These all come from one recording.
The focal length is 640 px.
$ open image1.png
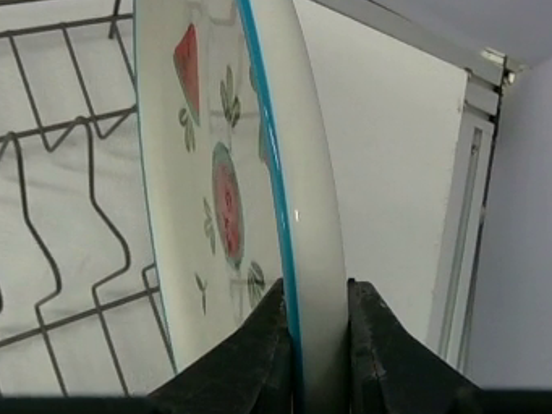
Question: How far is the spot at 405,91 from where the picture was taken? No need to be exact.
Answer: around 50 cm

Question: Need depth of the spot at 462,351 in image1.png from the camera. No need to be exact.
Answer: around 49 cm

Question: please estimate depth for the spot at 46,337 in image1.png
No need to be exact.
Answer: around 37 cm

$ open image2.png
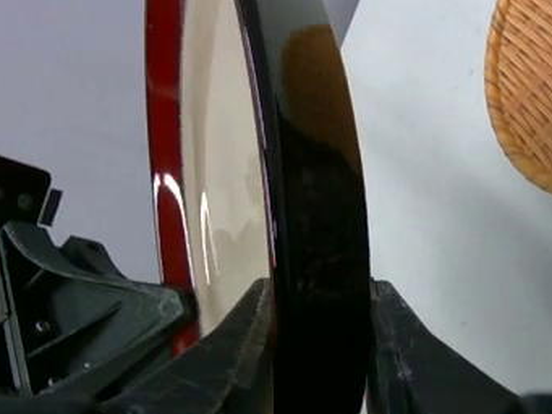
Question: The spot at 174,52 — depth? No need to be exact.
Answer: around 28 cm

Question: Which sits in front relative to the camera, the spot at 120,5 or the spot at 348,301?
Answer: the spot at 348,301

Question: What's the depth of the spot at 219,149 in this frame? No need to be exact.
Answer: around 25 cm

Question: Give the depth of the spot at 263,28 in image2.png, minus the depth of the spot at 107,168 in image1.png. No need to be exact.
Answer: -29 cm

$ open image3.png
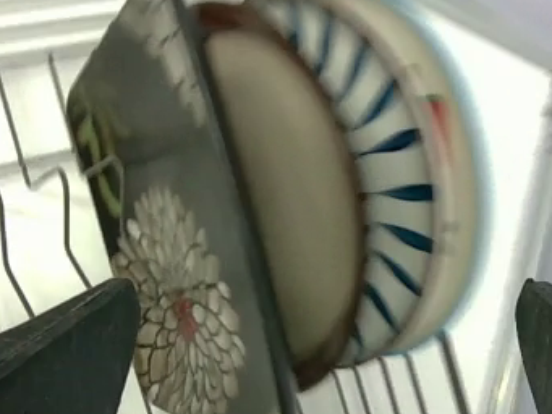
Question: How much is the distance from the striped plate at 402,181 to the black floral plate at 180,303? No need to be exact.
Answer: around 12 cm

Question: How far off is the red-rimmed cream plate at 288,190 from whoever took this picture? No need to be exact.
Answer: around 27 cm

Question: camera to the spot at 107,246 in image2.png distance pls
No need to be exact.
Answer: around 66 cm

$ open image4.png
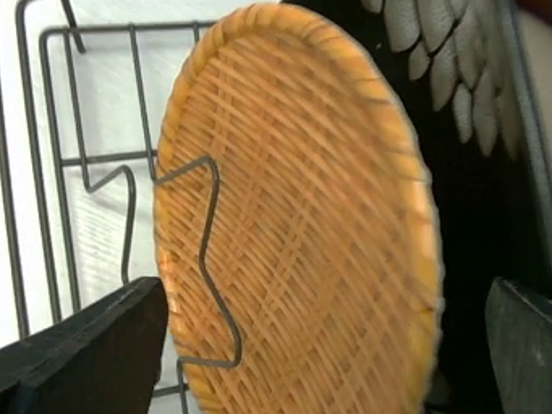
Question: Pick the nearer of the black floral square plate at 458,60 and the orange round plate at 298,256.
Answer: the black floral square plate

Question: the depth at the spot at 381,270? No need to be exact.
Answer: around 18 cm

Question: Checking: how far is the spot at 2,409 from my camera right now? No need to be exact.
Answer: around 8 cm

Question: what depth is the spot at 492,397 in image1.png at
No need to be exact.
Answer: around 3 cm

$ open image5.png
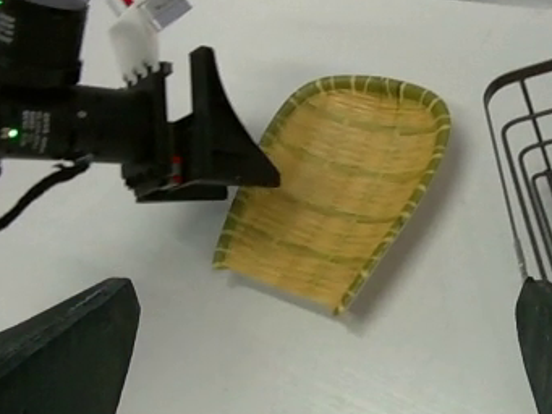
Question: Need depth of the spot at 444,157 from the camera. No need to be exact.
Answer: around 52 cm

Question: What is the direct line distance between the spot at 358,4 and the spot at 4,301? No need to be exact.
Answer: around 47 cm

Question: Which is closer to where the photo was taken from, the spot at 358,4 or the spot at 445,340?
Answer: the spot at 445,340

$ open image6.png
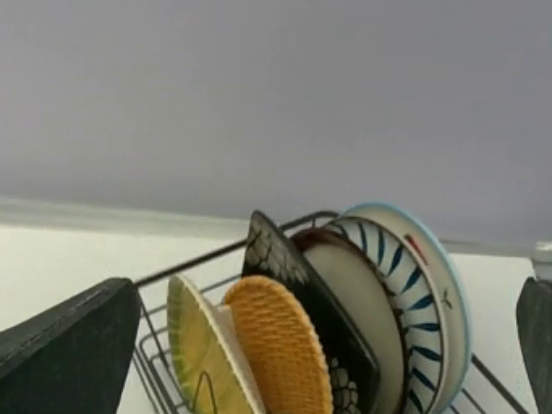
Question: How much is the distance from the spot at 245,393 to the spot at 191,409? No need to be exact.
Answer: around 15 cm

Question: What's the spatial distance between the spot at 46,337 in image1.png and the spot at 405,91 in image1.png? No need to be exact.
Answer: around 31 cm

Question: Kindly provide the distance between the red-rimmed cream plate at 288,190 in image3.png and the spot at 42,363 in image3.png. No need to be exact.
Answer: around 17 cm

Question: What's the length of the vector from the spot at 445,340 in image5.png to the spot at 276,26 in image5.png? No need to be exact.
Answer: around 41 cm

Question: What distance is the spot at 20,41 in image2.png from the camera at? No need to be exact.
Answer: around 54 cm

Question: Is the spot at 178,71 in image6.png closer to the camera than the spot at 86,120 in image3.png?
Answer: no

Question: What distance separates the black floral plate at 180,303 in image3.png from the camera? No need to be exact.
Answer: around 30 cm

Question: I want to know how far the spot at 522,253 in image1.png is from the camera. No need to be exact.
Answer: around 49 cm

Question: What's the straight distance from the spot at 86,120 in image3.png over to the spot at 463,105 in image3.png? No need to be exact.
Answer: around 21 cm

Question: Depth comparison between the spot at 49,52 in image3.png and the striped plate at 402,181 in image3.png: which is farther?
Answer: the spot at 49,52 in image3.png

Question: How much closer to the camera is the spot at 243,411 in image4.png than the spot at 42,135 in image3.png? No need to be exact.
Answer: 16 cm

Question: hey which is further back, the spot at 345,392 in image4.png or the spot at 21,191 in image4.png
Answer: the spot at 21,191 in image4.png

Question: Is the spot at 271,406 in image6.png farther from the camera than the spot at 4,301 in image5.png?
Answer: no

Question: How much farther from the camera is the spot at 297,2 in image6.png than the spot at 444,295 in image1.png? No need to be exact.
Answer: 12 cm

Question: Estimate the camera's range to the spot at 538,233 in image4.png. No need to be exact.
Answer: around 14 cm

